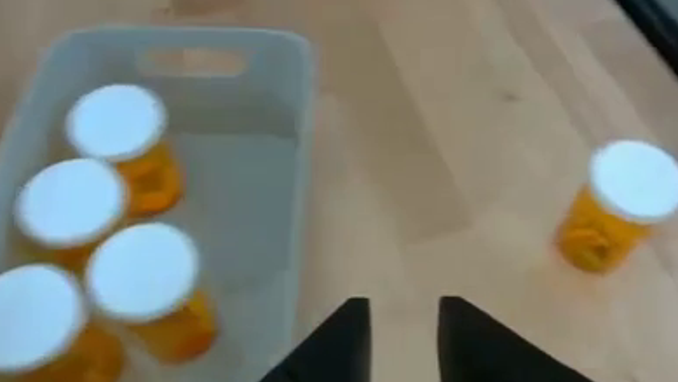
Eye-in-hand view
**Tell me the distance from the viewpoint to point <490, 300>.**
~11.0 inches

**More than 30 inches between the camera and point <525, 86>?**
Nope

**Checking: how far is point <539, 131> from my camera right now?**
~13.5 inches

**How far into the scene is point <551, 262>, counting from the camera?**
~11.4 inches

**Which one is less deep in the scene, point <13, 138> or point <332, 372>?**
Point <332, 372>

**Estimate the camera's range to point <673, 363>.**
~10.2 inches

